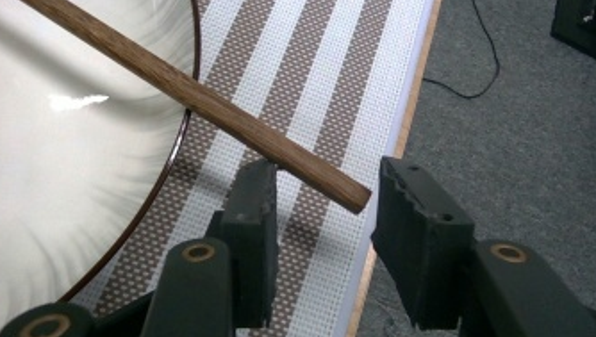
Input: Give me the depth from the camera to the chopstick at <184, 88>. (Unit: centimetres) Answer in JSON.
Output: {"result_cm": 8.5}
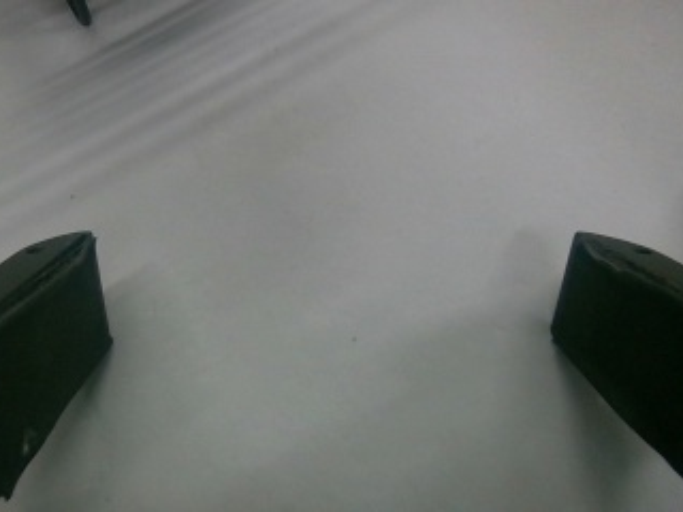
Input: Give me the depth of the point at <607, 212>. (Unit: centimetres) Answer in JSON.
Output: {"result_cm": 11.7}
